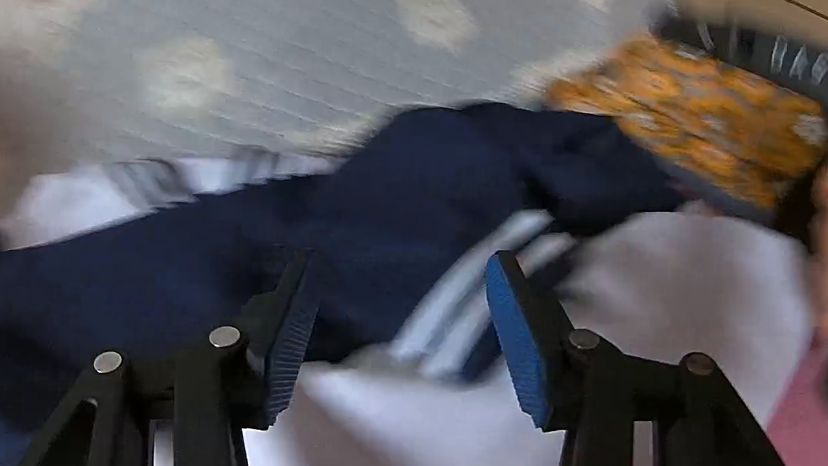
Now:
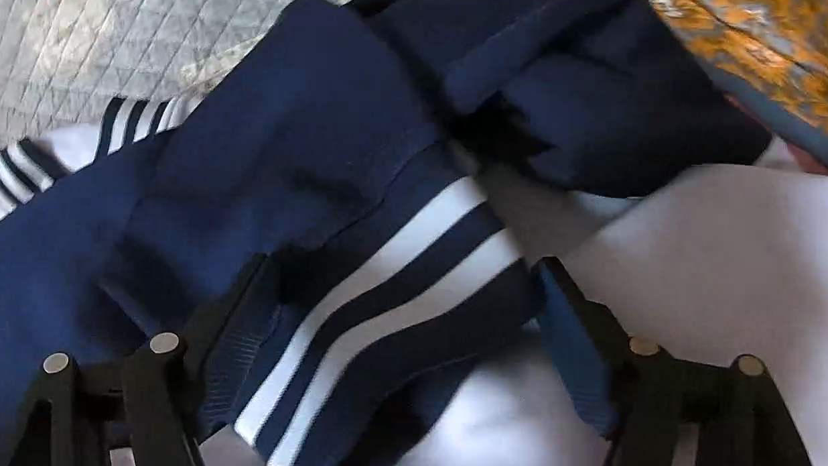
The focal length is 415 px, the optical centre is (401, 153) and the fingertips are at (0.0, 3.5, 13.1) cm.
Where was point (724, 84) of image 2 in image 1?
[680, 177]
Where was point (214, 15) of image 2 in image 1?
[314, 97]
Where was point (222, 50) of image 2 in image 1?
[322, 125]
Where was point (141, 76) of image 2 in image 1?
[253, 132]
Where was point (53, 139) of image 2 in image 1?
[188, 164]
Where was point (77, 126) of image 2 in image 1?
[208, 159]
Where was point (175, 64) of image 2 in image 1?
[284, 129]
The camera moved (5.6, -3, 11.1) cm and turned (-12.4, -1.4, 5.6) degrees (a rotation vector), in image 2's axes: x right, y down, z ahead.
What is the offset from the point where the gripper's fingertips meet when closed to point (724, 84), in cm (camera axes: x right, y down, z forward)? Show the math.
In image 1: (680, 177)
Lens distortion: too large to triangulate
Estimated depth ≈ 19.6 cm
Right of the camera ≈ 20.0 cm
Down from the camera ≈ -4.3 cm
From the fingertips = (right, down, depth) − fingertips = (20.0, -4.3, 19.6) − (0.0, 3.5, 13.1) = (20.0, -7.8, 6.5) cm
Between the fingers? no
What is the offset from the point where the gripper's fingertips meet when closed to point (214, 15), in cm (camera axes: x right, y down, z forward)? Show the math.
In image 1: (314, 97)
Lens distortion: too large to triangulate
Estimated depth ≈ 28.5 cm
Right of the camera ≈ -14.5 cm
Down from the camera ≈ -10.7 cm
From the fingertips = (right, down, depth) − fingertips = (-14.5, -10.7, 28.5) − (0.0, 3.5, 13.1) = (-14.5, -14.2, 15.4) cm
Between the fingers? no
